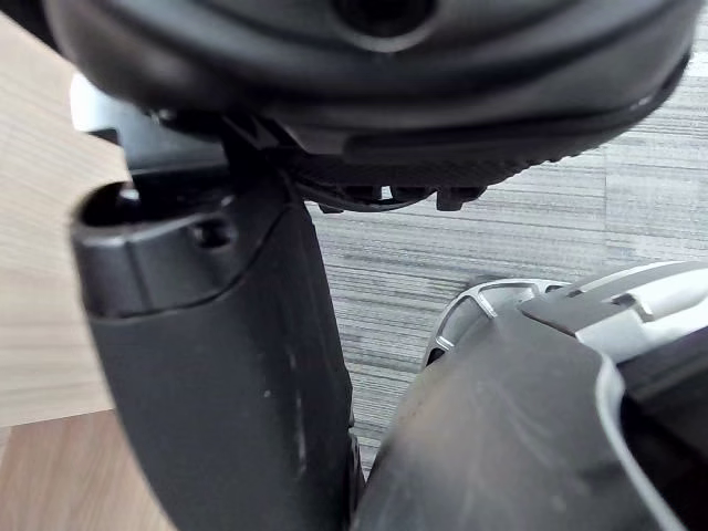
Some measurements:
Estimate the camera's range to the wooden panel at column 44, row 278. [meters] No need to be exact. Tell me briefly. In camera coordinates, the wooden panel at column 44, row 278 has a depth of 0.25m.
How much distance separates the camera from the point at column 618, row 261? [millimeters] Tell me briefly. Looking through the camera, the point at column 618, row 261 is about 543mm away.
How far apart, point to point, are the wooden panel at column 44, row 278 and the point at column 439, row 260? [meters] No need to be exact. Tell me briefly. Straight-line distance, the wooden panel at column 44, row 278 to the point at column 439, row 260: 0.51m.
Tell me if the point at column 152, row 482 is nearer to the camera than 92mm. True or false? true
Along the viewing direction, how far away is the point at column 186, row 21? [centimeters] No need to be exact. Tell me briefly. The point at column 186, row 21 sits 4cm from the camera.
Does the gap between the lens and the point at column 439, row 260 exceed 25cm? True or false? true
